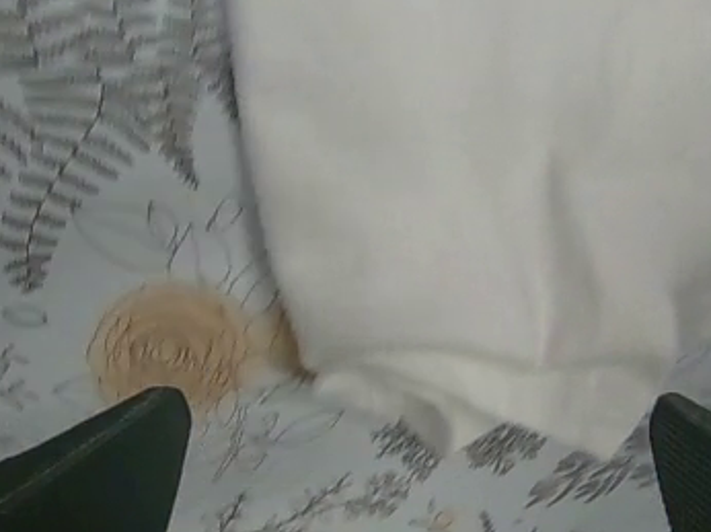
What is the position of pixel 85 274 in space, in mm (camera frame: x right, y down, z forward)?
(-63, 2, 196)

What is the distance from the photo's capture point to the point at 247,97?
19.6 centimetres

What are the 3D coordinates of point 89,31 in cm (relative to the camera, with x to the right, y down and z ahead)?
(-5.6, -5.0, 17.9)

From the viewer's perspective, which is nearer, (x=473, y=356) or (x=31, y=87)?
(x=31, y=87)

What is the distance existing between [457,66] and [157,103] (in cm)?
7.8

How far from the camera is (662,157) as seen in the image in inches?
9.98

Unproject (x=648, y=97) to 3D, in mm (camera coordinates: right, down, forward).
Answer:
(90, -52, 243)

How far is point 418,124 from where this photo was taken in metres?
0.216

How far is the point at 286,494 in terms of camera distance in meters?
0.241

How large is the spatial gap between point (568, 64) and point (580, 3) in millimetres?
17

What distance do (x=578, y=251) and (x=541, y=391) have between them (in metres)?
0.043

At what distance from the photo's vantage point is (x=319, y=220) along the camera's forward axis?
0.214m

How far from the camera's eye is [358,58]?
20.4 centimetres

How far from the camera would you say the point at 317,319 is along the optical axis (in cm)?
20.9

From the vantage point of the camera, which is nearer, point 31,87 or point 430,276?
point 31,87

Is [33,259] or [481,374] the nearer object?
[33,259]

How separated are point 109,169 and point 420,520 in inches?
6.03

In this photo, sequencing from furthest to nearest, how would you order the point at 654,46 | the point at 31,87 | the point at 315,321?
the point at 654,46 > the point at 315,321 > the point at 31,87

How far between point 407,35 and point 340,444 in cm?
11.9

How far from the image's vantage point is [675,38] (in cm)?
23.9

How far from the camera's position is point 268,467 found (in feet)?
0.770

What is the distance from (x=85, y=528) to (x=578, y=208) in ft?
0.594

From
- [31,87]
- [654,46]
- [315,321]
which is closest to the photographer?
[31,87]
